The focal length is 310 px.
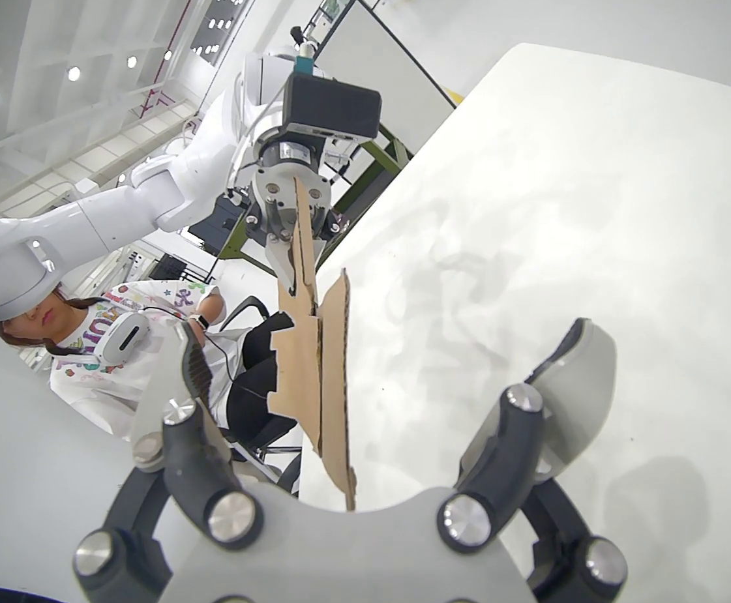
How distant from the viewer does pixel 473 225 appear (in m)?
0.38

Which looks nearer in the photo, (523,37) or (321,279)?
(321,279)

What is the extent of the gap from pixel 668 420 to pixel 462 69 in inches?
100.08

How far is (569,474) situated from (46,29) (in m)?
6.21

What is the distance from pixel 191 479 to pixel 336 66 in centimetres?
173.7

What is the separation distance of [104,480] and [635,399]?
58.1cm

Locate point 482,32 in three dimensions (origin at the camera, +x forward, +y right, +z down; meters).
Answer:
(2.050, 0.806, -1.860)

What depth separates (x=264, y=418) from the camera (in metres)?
0.86

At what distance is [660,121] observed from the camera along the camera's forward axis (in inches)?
9.49

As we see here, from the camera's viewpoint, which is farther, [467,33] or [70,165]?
[70,165]

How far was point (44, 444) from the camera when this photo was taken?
1.119ft

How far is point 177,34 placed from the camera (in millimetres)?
5105

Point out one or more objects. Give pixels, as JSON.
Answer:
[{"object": "carton", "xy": [321, 377]}]

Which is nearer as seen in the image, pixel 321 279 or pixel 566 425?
pixel 566 425

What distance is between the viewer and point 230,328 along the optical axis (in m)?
1.17

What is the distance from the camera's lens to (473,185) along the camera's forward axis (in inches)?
16.19

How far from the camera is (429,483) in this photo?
0.27 meters

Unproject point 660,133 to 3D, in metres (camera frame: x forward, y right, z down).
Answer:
(0.237, 0.242, -0.138)
